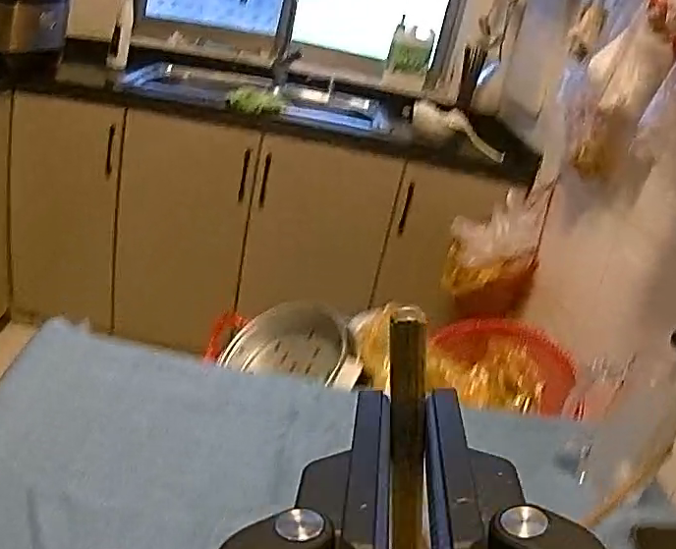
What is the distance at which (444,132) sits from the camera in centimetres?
152.0

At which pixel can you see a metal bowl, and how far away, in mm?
(291, 345), 1023 mm

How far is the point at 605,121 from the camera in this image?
3.375ft

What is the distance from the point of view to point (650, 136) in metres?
0.685

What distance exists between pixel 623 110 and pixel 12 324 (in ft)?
5.796

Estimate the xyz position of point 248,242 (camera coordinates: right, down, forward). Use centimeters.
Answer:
(-23.8, -8.4, 158.0)

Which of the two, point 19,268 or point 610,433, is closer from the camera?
point 610,433

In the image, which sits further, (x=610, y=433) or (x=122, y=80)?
(x=122, y=80)

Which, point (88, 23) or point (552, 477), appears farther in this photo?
point (88, 23)

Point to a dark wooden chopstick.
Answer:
(403, 521)

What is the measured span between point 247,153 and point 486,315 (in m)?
0.713

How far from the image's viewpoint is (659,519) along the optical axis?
0.524 meters

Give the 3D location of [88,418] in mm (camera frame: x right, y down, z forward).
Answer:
(-230, 132, 510)

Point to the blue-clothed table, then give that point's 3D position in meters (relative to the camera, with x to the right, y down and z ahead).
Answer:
[124, 462], at (-0.185, 0.160, 0.476)

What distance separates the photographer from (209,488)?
0.476 meters

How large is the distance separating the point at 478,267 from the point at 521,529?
1304mm

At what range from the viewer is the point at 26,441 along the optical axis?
18.18 inches

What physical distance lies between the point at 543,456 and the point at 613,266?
54.2 centimetres

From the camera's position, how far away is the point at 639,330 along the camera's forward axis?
0.883 metres

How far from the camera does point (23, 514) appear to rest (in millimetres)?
395
